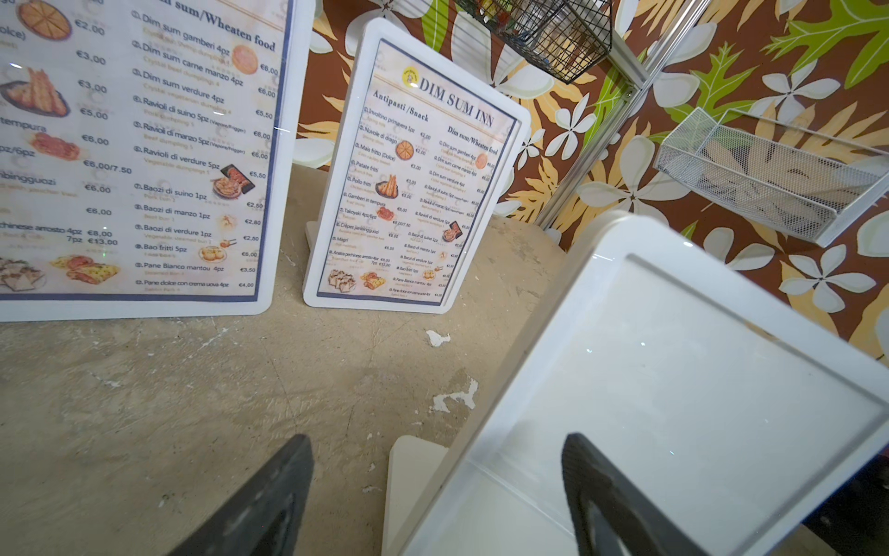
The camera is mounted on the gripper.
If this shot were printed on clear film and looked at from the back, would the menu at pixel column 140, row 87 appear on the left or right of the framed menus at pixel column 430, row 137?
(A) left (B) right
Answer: (B) right
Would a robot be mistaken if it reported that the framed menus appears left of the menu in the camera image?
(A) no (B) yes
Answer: (B) yes
